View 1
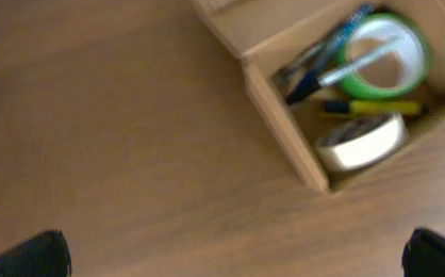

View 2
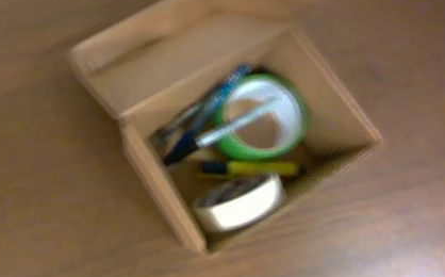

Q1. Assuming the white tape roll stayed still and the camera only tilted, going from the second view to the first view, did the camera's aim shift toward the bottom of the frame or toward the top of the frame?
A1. toward the bottom of the frame

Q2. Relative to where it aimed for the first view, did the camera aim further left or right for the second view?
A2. right

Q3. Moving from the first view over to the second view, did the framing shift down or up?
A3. up

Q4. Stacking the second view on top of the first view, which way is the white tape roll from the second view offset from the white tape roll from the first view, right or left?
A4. left

